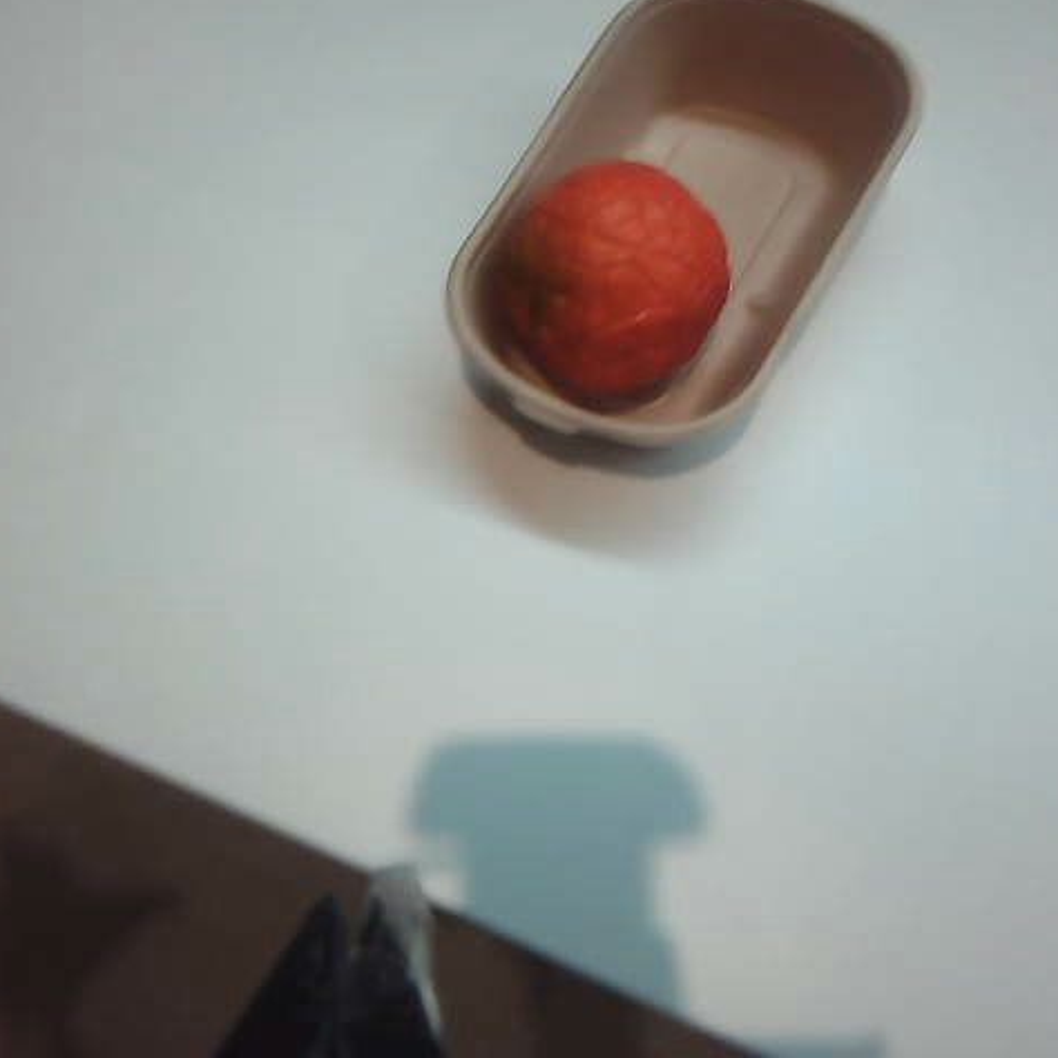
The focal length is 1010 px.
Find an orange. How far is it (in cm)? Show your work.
Position in the image: (614, 277)
Opposite edges: (539, 375), (685, 183)
Apparent size = sqrt((685 - 539)^2 + (375 - 183)^2) = 241 px
Actual size ≈ 7.6 cm
Distance from the camera = focal length * actual size / apparent size = 1010 * 7.6 / 241 = 31.9 cm
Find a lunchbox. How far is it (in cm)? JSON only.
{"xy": [485, 277], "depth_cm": 34.5}
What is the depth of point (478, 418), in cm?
37.1
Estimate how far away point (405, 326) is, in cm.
38.8
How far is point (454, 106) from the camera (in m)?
0.42
